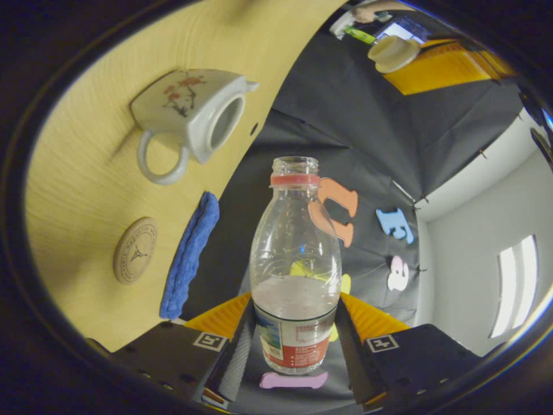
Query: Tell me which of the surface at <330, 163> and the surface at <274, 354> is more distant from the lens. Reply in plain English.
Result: When the surface at <330, 163> and the surface at <274, 354> are compared by camera distance, the farther is the surface at <330, 163>.
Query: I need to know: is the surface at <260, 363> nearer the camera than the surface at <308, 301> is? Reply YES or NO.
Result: NO.
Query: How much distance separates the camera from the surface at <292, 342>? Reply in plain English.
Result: Measured from the camera, the surface at <292, 342> is 9.5 cm away.
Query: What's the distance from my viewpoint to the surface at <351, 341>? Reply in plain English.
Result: The range from the camera to the surface at <351, 341> is 7.1 cm.
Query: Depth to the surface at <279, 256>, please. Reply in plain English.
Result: In camera coordinates, the surface at <279, 256> has a depth of 10.2 cm.
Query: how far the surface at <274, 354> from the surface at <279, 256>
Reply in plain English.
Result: distance from the surface at <274, 354> to the surface at <279, 256> is roughly 9.5 cm
